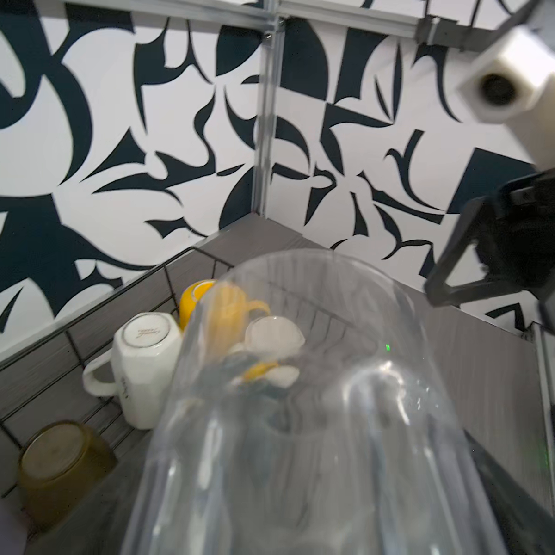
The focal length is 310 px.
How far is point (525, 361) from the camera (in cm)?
58.9
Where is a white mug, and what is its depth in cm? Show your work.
Pixel: (143, 353)
Opposite edges: (118, 399), (176, 323)
Size in pixels = √((176 - 118)² + (399 - 323)²) = 96 px
True size ≈ 9.9 cm
Distance from the camera = focal length × true size / size in pixels = 310 × 9.9 / 96 = 32.0 cm
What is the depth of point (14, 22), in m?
0.348
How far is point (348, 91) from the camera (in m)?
0.670
